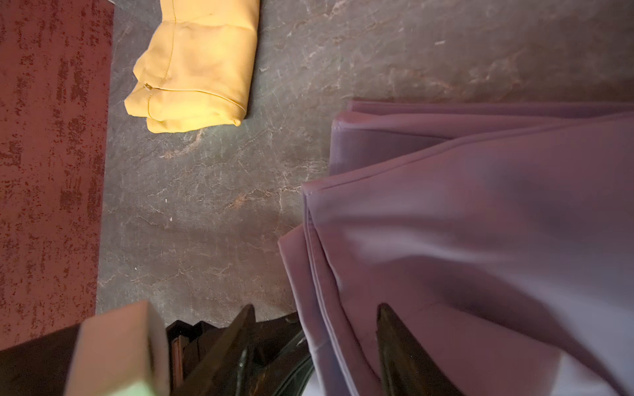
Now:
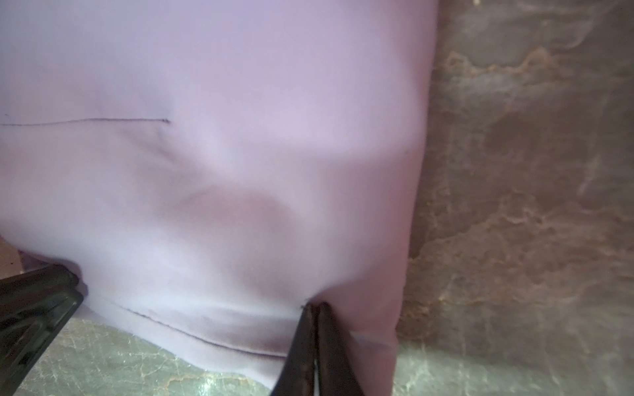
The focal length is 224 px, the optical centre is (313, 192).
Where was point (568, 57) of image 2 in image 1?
out of view
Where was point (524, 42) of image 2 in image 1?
out of view
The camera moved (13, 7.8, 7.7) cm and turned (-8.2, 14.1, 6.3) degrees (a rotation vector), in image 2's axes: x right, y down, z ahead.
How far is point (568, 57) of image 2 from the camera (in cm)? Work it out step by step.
In image 1: out of view, so can't triangulate
Estimated depth: about 6.8 cm
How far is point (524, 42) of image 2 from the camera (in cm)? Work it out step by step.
In image 1: out of view, so can't triangulate
Estimated depth: about 7.1 cm
